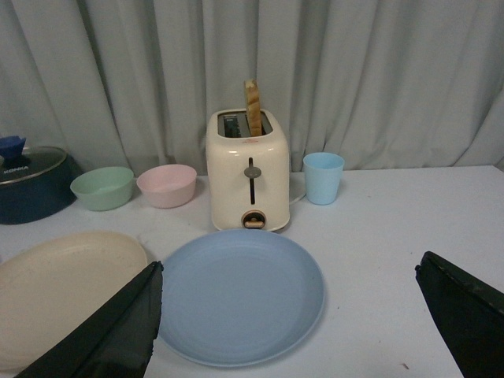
1. in camera coordinates (x right, y down, z forward), what is the position of the cream toaster? use meters.
[-0.007, -0.040, 0.461]
